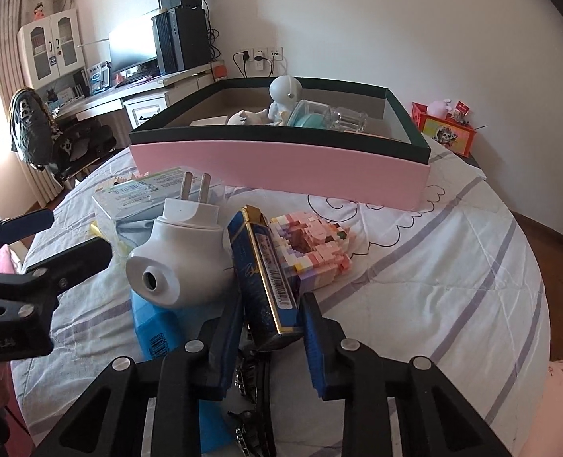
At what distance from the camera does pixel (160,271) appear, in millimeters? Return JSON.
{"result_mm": 98}
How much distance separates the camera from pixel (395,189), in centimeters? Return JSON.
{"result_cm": 18}
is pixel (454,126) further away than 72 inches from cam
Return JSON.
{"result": false}
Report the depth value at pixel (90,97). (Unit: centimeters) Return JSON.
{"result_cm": 127}
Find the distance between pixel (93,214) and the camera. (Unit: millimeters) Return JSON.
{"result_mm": 194}
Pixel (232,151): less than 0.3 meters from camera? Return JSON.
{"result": true}
